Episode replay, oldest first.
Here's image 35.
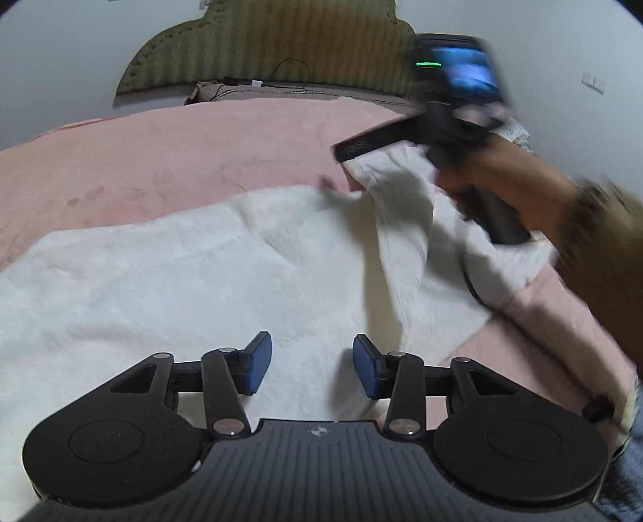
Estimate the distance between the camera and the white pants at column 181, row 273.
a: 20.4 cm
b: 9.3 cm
a: 20.4 cm
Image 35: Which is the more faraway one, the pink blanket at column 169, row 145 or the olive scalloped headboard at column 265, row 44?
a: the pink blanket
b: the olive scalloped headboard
b: the olive scalloped headboard
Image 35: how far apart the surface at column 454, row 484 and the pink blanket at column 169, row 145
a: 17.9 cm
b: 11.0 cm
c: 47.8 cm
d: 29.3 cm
c: 47.8 cm
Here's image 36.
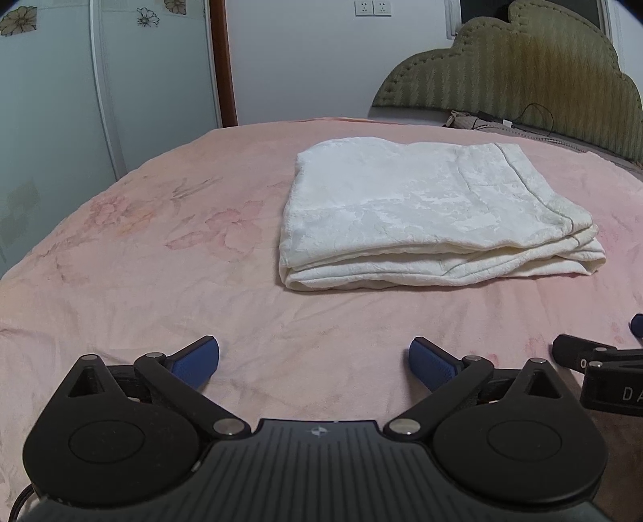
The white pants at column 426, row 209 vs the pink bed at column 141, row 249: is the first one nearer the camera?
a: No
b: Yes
b: Yes
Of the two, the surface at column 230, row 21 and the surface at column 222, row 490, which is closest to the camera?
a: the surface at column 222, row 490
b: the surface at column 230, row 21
a: the surface at column 222, row 490
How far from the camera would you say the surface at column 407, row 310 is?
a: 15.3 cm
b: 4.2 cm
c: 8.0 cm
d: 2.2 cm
a: 15.3 cm
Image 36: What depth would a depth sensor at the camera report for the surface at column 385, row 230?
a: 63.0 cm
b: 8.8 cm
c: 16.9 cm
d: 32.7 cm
c: 16.9 cm
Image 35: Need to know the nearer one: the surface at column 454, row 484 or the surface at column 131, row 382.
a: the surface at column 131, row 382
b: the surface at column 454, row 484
b: the surface at column 454, row 484
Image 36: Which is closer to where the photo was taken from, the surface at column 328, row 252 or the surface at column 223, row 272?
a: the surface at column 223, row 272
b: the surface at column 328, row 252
b: the surface at column 328, row 252
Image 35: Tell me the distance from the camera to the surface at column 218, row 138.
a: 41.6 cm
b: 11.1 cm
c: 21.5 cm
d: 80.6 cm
a: 41.6 cm
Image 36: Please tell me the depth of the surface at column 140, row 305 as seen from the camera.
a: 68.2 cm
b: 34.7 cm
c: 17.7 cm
c: 17.7 cm
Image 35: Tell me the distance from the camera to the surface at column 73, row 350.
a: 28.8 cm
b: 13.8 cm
b: 13.8 cm
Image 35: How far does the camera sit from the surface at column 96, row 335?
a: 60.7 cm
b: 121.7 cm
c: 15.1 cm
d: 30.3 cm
c: 15.1 cm
